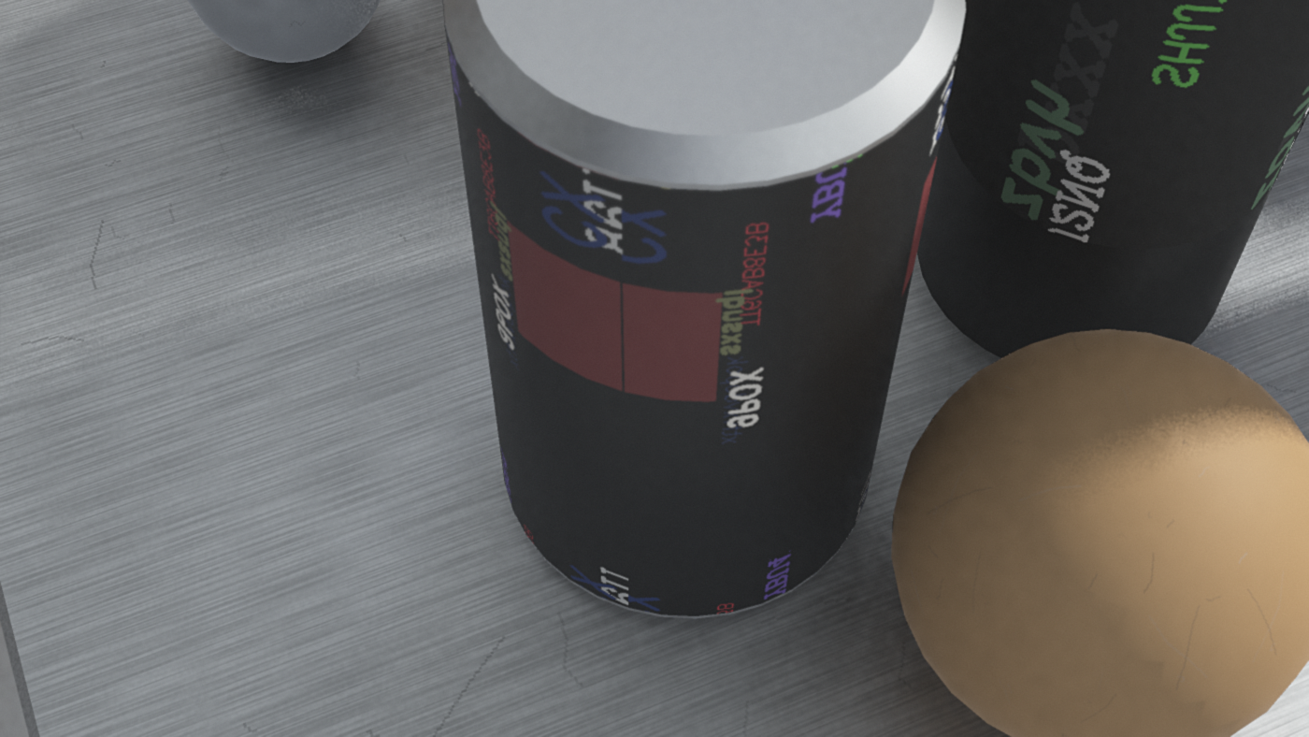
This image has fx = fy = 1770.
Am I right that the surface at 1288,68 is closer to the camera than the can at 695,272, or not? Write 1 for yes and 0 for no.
0

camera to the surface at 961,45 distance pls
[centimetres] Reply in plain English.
Roughly 29.9 cm from the viewpoint.

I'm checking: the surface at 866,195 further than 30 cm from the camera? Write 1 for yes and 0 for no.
0

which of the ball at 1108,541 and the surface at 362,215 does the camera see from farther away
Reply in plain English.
The surface at 362,215 is the more distant one.

